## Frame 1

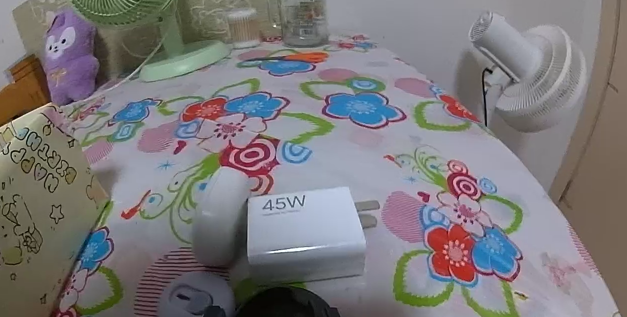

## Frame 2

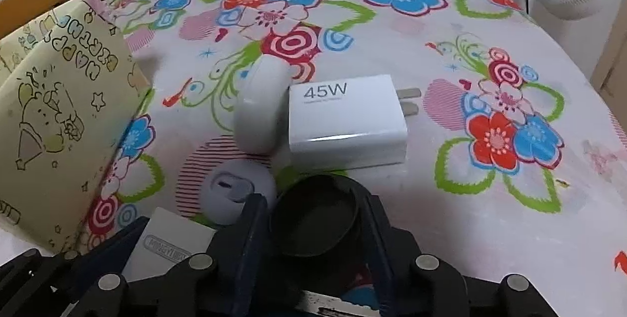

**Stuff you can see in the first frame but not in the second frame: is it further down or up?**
up

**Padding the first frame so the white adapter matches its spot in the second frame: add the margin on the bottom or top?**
bottom

